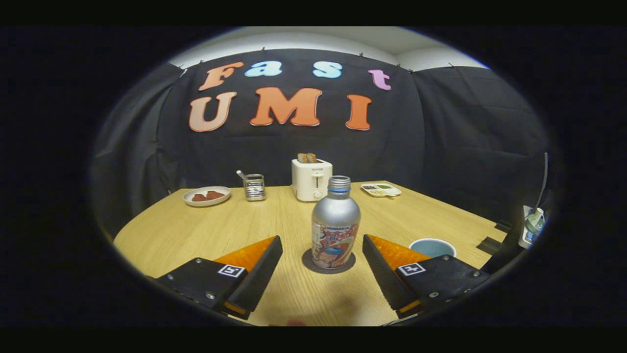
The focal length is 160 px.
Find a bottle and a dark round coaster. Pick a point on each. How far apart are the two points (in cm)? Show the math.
Bottle: at (336, 214), depth ≈ 18.7 cm
Dark round coaster: at (307, 260), depth ≈ 24.8 cm
Gap in the image plane ≈ 11.7 cm
Depth gap = 24.8 - 18.7 = 6.1 cm
Total distance = √(gap in the image plane² + depth gap²) = √(11.7² + 6.1²) = 13.2 cm
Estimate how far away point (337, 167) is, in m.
0.766
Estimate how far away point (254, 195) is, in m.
0.516
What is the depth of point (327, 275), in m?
0.208
